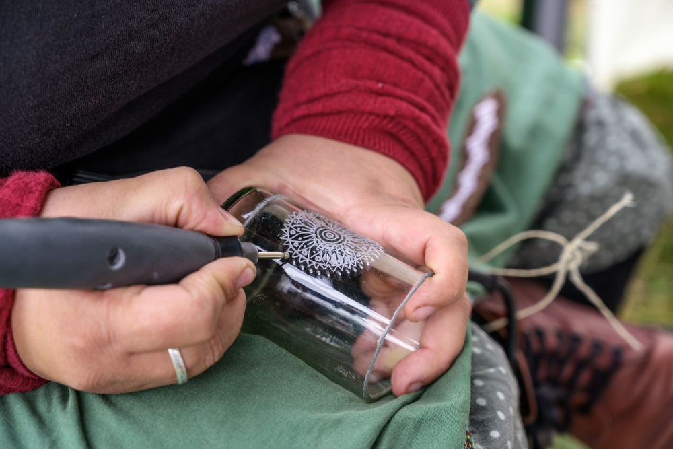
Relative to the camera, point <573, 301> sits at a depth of 22.2 inches.
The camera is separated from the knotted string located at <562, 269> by 19.7 inches.
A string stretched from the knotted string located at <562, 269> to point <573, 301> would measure 2.9 inches.
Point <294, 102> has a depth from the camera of 14.5 inches.
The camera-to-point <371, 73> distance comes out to 14.3 inches.
